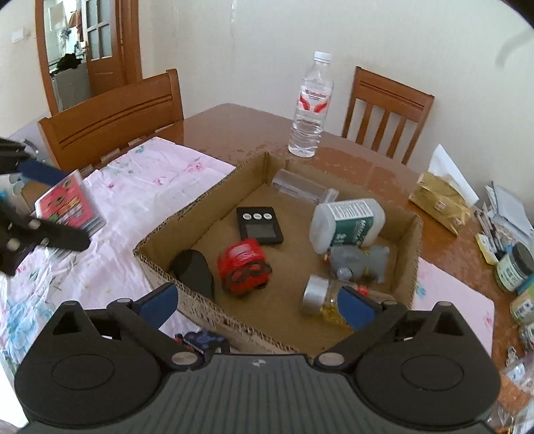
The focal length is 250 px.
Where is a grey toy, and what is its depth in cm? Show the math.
Location: (351, 262)
Endpoints: (355, 280), (359, 248)
Apparent span = sqrt((359 - 355)**2 + (280 - 248)**2) = 32 px
Real span ~ 3.4 cm
Depth = focal length * real span / apparent span = 250 * 3.4 / 32 = 26.6 cm
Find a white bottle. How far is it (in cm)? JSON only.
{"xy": [317, 85], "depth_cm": 38.5}
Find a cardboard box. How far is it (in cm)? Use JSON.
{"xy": [266, 321], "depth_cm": 24.5}
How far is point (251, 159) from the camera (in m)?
0.339
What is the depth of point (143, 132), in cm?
56.4
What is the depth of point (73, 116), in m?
0.394
